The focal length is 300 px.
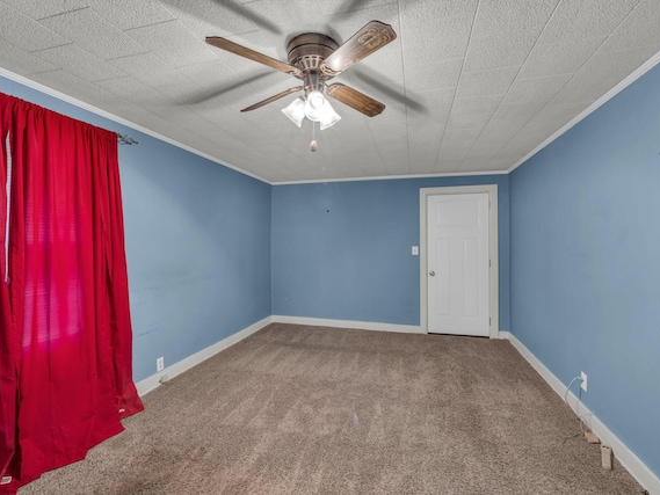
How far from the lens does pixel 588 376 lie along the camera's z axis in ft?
7.25

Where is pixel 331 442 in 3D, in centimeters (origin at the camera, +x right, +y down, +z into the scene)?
(1, 132, 203)

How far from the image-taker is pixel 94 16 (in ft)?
4.29

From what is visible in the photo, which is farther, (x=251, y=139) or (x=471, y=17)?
(x=251, y=139)

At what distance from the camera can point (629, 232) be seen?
1.81m

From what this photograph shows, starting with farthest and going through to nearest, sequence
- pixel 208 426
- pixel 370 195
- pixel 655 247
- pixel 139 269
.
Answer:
pixel 370 195 → pixel 139 269 → pixel 208 426 → pixel 655 247

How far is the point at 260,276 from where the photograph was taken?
185 inches

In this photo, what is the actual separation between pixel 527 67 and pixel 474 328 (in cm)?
348

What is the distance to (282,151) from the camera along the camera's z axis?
3273mm

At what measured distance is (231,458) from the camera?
189cm

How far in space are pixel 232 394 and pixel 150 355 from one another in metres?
0.85

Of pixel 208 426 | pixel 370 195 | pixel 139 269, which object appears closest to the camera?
pixel 208 426

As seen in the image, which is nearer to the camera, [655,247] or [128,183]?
[655,247]

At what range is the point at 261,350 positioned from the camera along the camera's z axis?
3738 mm

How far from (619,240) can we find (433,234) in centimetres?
252

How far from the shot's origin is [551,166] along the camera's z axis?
284 centimetres

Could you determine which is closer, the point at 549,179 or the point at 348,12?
the point at 348,12

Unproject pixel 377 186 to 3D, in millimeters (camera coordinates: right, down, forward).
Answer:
(734, -947, 4597)

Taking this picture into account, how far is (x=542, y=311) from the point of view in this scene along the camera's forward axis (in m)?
3.06

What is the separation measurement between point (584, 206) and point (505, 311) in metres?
2.26

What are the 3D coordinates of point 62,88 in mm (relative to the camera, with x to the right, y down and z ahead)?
(-1757, -1043, 1974)

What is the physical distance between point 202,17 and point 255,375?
2909 millimetres

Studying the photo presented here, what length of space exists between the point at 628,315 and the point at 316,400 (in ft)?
7.46
